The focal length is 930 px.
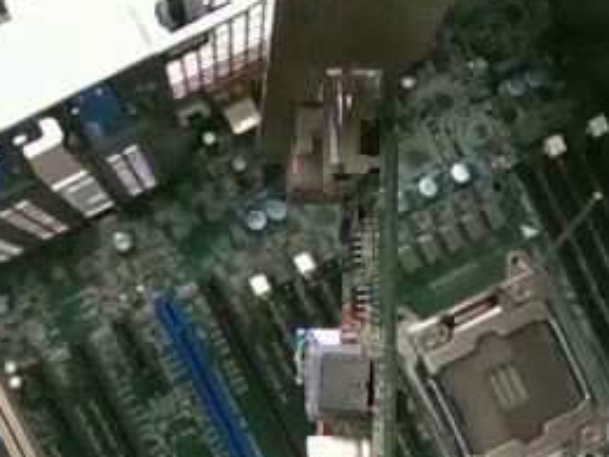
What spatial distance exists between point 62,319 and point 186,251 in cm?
6.0

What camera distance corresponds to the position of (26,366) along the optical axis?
382mm

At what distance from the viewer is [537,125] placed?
0.41 metres

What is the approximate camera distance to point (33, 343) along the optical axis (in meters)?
0.38

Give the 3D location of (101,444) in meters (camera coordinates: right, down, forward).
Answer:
(-0.086, 0.091, 0.380)

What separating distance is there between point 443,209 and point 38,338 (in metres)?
0.18

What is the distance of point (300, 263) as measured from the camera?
1.239ft

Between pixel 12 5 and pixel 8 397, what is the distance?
17.4 cm

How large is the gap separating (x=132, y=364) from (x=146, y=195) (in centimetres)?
7.2

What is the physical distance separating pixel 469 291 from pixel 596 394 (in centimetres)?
7.1

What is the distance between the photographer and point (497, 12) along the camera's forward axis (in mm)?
416

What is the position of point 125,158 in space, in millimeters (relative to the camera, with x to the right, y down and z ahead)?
(-61, -23, 316)

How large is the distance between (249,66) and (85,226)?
0.10m

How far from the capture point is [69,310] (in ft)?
1.27

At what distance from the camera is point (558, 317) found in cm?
39.9

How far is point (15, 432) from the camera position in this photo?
366 mm

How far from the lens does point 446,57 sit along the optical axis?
0.41m

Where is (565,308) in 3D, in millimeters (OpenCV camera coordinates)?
(112, 35, 402)
